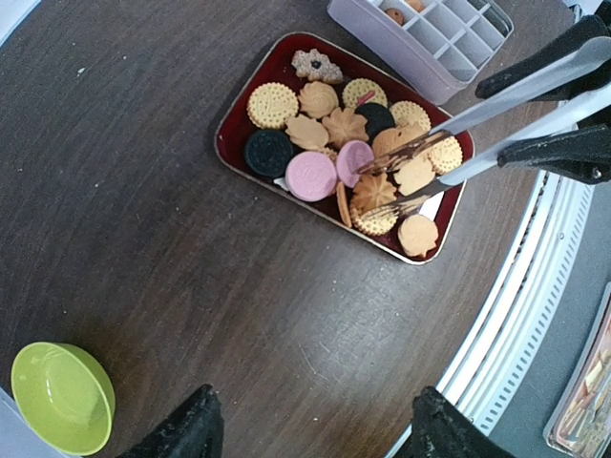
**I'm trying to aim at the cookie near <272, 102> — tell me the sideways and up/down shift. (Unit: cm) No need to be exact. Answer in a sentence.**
The alignment correction needed for the cookie near <272, 102> in the end effector's frame is 4 centimetres to the left and 9 centimetres up.

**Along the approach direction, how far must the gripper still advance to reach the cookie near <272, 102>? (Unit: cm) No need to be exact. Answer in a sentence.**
The forward distance from the fingertips along the gripper's pointing direction to the cookie near <272, 102> is 25 centimetres.

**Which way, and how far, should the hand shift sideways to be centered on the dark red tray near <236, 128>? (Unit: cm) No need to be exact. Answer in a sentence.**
The lateral shift required before the jaws line up with the dark red tray is 8 centimetres to the left.

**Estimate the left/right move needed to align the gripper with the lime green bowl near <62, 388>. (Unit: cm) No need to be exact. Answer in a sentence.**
To line the gripper up with the lime green bowl, it needs to move 25 centimetres to the left.

